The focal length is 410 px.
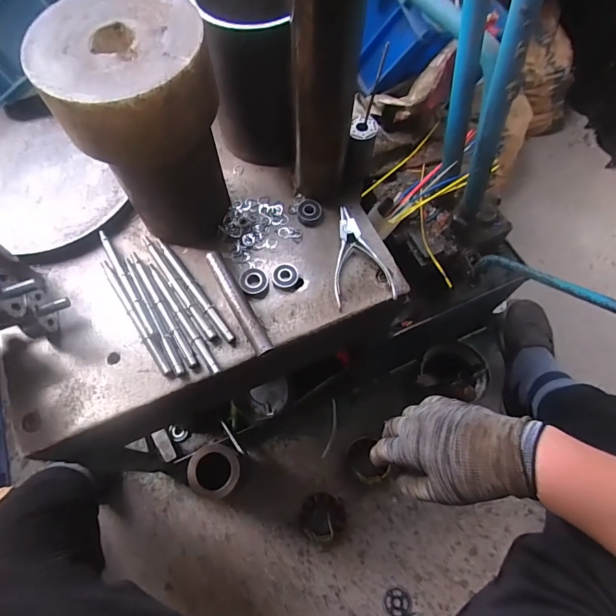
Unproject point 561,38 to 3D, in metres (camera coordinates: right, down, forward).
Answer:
(0.667, -0.711, 1.114)

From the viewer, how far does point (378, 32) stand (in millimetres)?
653

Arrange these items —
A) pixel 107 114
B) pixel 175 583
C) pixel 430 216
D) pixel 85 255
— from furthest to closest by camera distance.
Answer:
1. pixel 175 583
2. pixel 430 216
3. pixel 85 255
4. pixel 107 114

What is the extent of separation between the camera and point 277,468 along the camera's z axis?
0.812m

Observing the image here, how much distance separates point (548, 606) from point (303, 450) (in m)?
0.484

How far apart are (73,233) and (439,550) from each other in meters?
0.799

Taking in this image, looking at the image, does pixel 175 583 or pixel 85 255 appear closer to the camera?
pixel 85 255

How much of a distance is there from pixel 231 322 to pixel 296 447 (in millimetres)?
449

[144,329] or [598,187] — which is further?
[598,187]

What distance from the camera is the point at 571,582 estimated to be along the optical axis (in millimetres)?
400

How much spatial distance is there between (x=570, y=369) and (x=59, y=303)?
1.012 metres

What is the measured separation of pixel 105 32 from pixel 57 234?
241 millimetres

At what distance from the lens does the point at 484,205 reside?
25.33 inches

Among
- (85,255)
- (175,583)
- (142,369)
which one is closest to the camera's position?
(142,369)

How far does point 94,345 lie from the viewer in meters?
0.461

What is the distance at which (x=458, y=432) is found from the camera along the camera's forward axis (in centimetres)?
37.7

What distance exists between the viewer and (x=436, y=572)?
75.5 centimetres

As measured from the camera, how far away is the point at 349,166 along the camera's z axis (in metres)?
0.520

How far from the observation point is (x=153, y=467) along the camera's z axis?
0.776 meters

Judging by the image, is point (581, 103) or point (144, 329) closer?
point (144, 329)

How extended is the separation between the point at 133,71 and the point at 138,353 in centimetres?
27.7

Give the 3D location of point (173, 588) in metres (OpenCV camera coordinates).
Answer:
(-0.244, 0.505, 0.734)

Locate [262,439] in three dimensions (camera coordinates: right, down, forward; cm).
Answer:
(-9.3, 26.5, 82.8)
